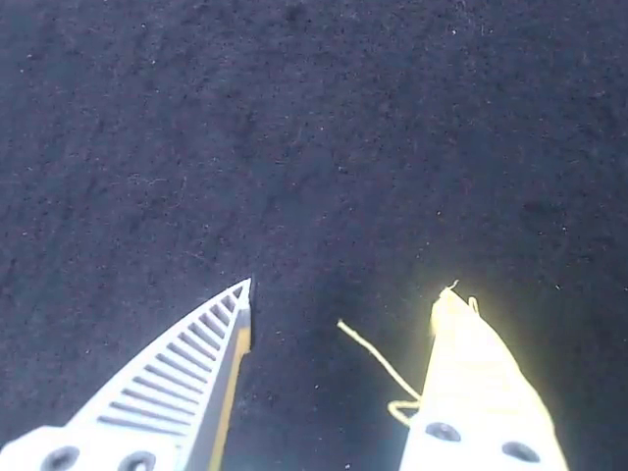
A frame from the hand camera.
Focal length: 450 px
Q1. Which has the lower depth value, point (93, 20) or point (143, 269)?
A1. point (143, 269)

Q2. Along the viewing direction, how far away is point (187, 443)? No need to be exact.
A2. roughly 3 inches

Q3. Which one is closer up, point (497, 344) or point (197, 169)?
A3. point (497, 344)

